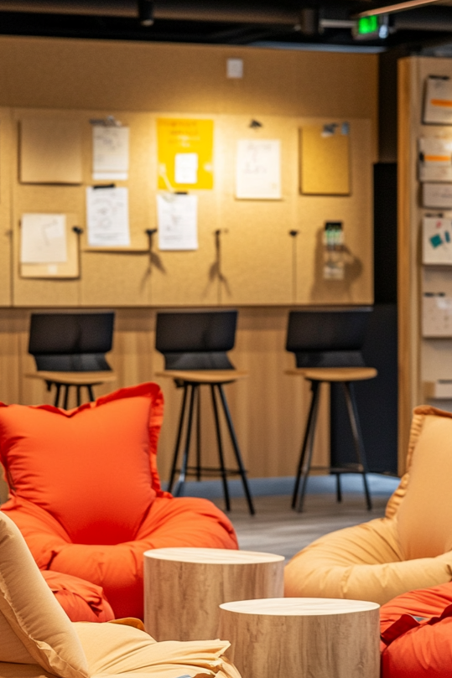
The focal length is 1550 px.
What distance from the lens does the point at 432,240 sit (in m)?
10.7

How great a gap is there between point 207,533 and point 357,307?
219 inches

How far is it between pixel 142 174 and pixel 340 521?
295 centimetres

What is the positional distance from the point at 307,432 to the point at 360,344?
25.9 inches

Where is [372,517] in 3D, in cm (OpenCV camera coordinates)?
(85, 103, 898)

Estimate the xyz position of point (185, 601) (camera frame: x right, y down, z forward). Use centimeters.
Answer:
(-13, 82, 483)

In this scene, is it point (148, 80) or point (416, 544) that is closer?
point (416, 544)

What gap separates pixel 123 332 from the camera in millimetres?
10450

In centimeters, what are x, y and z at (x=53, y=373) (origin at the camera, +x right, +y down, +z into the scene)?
(-104, 21, 934)

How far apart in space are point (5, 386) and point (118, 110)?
2007 mm

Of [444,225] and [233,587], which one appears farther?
[444,225]

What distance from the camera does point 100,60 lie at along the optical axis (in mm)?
10450

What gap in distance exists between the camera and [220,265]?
10614mm

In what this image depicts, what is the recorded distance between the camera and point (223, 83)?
10772mm

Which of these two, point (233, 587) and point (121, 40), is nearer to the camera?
point (233, 587)

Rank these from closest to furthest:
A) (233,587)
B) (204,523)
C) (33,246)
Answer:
(233,587) → (204,523) → (33,246)

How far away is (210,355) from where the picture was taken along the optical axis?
9.84m

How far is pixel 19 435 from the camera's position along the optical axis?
19.0 ft

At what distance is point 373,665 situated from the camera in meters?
4.21

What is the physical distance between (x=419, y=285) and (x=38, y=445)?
5.40 meters

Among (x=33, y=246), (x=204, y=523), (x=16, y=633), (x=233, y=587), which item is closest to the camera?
(x=16, y=633)

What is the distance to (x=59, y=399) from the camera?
10001 mm

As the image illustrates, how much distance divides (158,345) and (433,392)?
221cm
